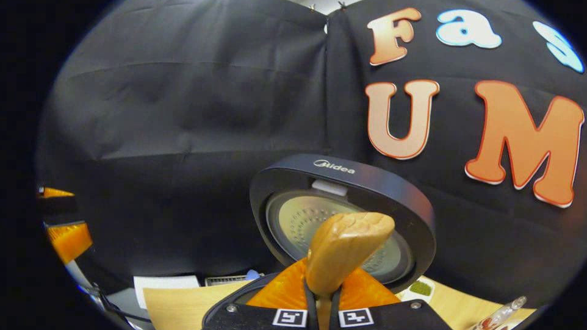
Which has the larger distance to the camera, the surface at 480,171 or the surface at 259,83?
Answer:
surface at 259,83
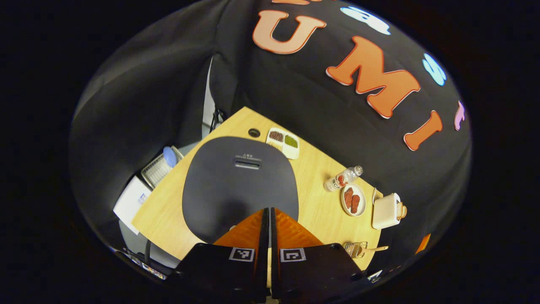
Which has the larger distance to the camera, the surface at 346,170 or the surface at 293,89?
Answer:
surface at 293,89
